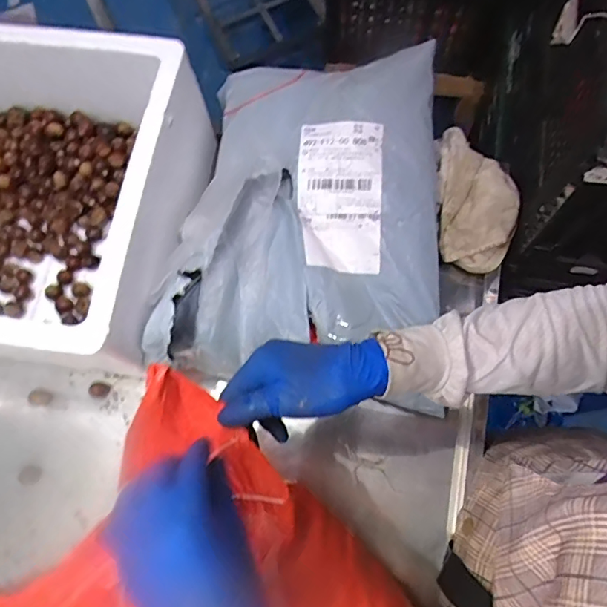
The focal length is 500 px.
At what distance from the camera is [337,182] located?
1.865ft

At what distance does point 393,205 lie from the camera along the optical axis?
568 millimetres

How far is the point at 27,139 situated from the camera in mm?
649

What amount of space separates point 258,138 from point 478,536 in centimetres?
47.2

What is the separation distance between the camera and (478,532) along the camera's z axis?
1.499 feet

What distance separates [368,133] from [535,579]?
448mm

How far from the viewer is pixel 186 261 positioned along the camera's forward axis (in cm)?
53.8

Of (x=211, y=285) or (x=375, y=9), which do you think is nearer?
(x=211, y=285)

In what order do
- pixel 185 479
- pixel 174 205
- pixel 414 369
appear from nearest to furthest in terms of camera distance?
pixel 185 479, pixel 414 369, pixel 174 205

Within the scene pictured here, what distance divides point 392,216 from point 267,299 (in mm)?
172

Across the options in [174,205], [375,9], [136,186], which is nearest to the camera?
[136,186]

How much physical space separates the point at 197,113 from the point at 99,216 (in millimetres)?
185

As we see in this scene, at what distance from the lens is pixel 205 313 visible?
0.548 meters

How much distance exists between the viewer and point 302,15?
1458 mm

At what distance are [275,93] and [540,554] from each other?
1.729 ft

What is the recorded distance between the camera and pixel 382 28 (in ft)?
4.099

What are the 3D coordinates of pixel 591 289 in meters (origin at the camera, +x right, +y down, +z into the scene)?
(0.234, -0.011, 0.403)

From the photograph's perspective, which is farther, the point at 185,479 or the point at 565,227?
the point at 565,227

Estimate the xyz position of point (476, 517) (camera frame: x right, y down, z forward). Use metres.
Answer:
(0.162, 0.201, 0.466)

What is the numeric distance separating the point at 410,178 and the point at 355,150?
7.5 cm

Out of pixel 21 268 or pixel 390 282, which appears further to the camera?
pixel 21 268

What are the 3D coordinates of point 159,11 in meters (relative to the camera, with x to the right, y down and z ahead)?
(-0.476, -0.963, 1.639)

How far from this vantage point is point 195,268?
53.7 cm
